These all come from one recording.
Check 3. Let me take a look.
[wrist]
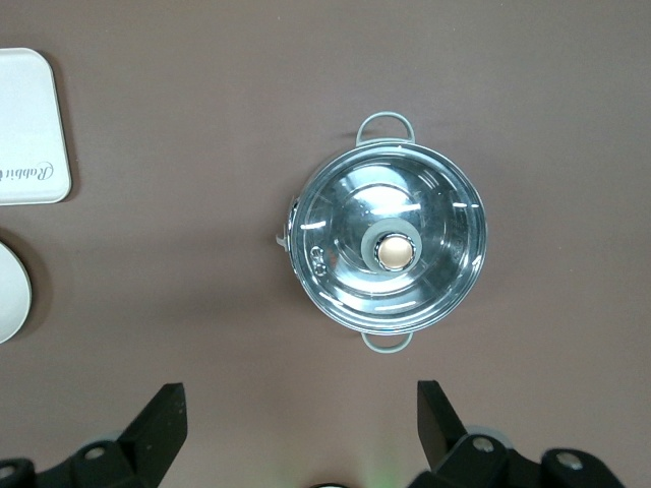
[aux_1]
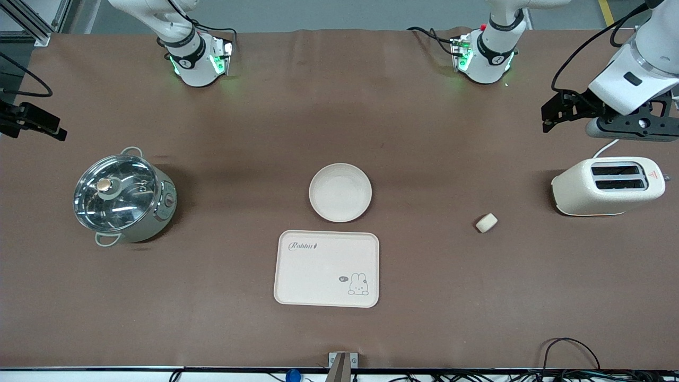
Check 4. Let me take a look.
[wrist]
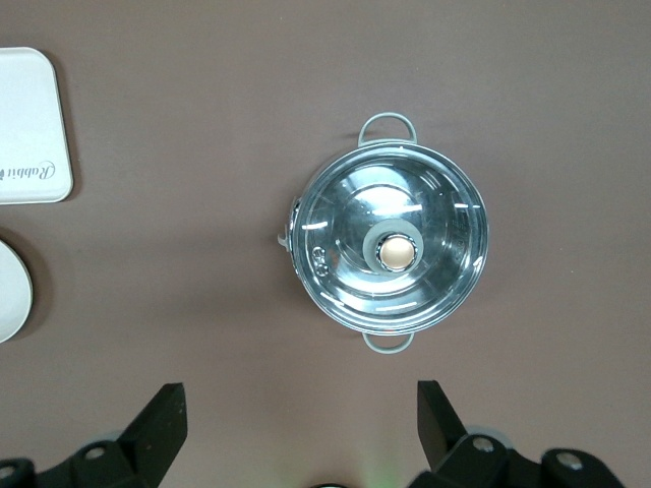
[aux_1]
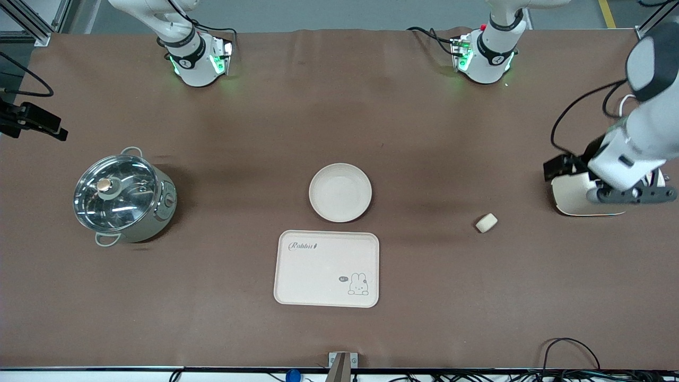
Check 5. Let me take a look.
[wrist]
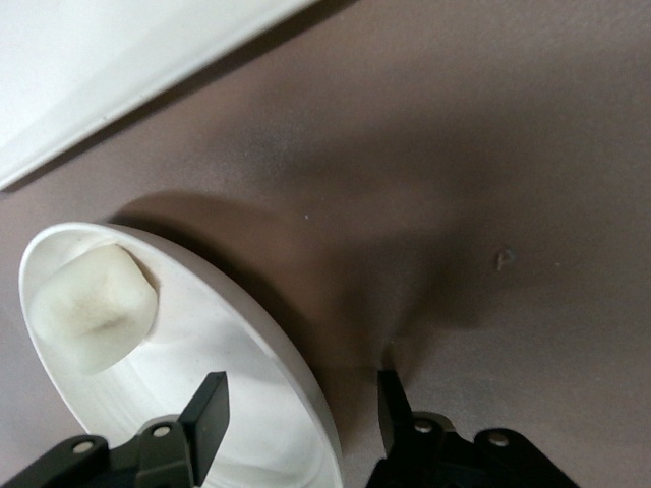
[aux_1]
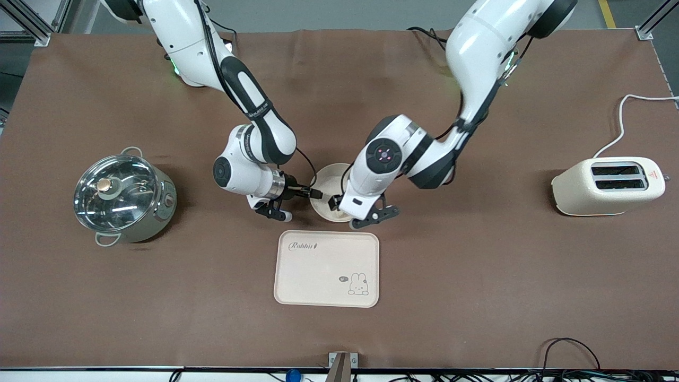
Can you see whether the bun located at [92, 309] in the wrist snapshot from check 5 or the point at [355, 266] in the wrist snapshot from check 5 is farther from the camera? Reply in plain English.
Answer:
The bun located at [92, 309] in the wrist snapshot from check 5.
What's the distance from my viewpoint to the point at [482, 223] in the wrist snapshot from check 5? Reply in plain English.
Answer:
The camera is 0.112m from the point at [482, 223] in the wrist snapshot from check 5.
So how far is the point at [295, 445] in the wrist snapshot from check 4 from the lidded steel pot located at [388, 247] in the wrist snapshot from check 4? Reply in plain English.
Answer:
About 0.449m.
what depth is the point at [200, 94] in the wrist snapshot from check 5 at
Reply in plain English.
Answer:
Its depth is about 0.137m.
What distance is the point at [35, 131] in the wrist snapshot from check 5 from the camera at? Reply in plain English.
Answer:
Roughly 0.187m.
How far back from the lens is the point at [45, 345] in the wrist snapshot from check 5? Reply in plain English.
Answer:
I'd estimate 0.233m.
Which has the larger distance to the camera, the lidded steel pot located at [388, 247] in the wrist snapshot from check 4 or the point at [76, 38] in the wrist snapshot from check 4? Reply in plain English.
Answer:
The point at [76, 38] in the wrist snapshot from check 4, it's more distant.
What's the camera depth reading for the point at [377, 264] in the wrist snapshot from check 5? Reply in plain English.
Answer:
Maybe 0.134m.
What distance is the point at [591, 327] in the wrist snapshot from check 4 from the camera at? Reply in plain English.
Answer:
It's roughly 0.639m from the lens.
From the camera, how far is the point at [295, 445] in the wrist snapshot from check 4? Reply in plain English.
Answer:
Estimated at 0.688m.
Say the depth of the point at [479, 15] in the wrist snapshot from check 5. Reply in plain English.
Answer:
0.092m or so.
